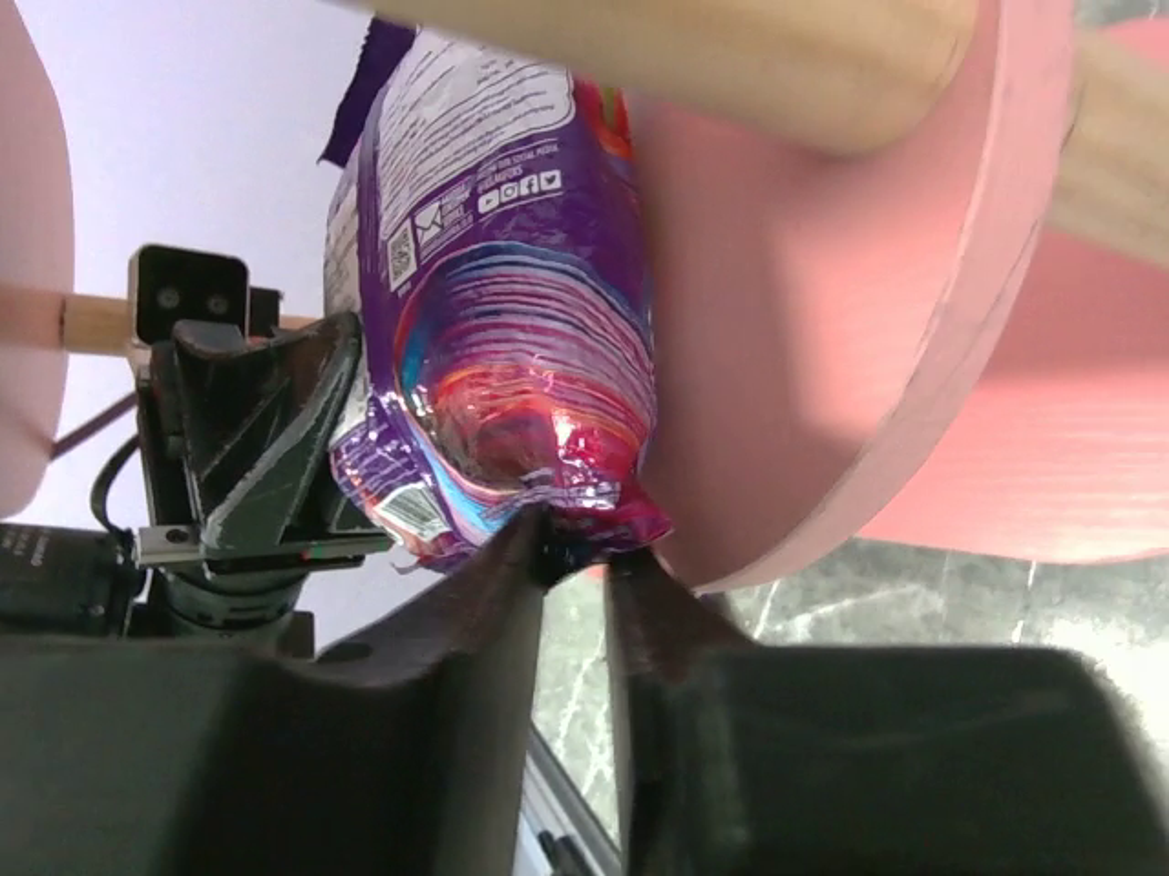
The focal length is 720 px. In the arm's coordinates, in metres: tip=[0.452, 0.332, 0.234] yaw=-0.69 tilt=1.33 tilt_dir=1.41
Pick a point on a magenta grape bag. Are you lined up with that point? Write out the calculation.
Magenta grape bag: pixel (484, 250)
Going straight down, the gripper lands at: (1097, 521)
Offset right in the image ≈ 0.006 m, ignoring height (the point only appears left of the landing spot because of the viewpoint)
Offset up in the image ≈ 0.053 m
Image right, in the arm's axes = (cos(yaw), sin(yaw)) = (cos(-0.69), sin(-0.69)) = (0.771, -0.637)
Image up, in the arm's axes = (-sin(yaw), cos(yaw)) = (0.637, 0.771)
Move = offset right × image right + offset up × image up = 0.006 × (0.771, -0.637) + 0.053 × (0.637, 0.771) = (0.038, 0.037) m
New position = tip + move = (0.452, 0.332) + (0.038, 0.037) = (0.490, 0.369) m
Length of the move = √(0.038² + 0.037²) = 0.053 m
Lined up (within 0.02 m)? 0.053 ≥ 0.02, so no
